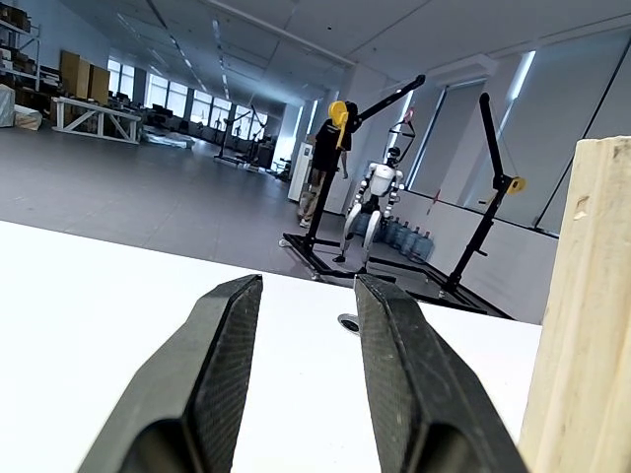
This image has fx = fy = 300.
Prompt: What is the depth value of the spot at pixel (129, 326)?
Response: about 29.3 centimeters

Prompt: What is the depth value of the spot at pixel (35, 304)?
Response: about 28.1 centimeters

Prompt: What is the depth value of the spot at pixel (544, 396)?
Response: about 10.8 centimeters

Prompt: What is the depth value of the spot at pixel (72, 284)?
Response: about 32.7 centimeters

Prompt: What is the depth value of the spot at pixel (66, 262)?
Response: about 36.1 centimeters

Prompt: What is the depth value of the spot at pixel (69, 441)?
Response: about 18.3 centimeters

